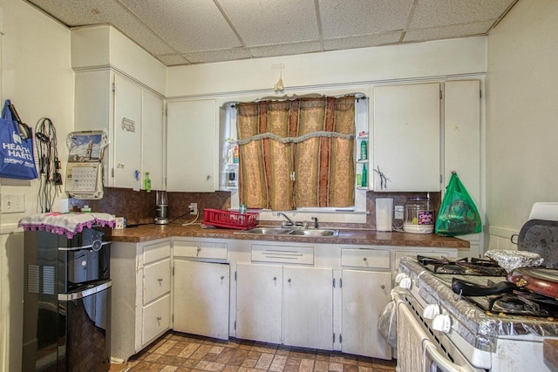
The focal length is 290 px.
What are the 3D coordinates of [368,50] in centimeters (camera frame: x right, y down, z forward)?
(81, -123, 258)

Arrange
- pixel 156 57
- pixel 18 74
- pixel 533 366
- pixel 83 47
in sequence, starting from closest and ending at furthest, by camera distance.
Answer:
pixel 533 366
pixel 18 74
pixel 83 47
pixel 156 57

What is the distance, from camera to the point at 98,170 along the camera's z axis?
88.4 inches

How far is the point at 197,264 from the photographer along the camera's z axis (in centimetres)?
241

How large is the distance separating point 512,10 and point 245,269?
2.76m

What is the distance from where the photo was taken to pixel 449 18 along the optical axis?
2166 millimetres

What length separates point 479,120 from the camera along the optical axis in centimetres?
238

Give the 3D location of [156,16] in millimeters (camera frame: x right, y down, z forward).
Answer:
(-930, -1290, 2164)

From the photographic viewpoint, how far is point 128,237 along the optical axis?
6.86 ft

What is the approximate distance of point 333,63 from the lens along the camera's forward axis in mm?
2650

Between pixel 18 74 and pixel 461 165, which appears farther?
pixel 461 165

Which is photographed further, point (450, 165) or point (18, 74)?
point (450, 165)

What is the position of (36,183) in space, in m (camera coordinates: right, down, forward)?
(-1.73, -0.02, 2.03)

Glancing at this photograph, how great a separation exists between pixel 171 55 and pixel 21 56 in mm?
1159

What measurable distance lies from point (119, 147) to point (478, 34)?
10.3 feet

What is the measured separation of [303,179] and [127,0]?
1.96 metres

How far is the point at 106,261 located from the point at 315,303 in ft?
5.03

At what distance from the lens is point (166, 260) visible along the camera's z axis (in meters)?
2.40

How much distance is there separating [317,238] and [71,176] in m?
1.99

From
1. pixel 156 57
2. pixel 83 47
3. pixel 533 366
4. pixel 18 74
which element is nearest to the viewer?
pixel 533 366

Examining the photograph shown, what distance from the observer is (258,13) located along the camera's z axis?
2.13m

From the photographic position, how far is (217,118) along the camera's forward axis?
289cm

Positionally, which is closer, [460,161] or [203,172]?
[460,161]
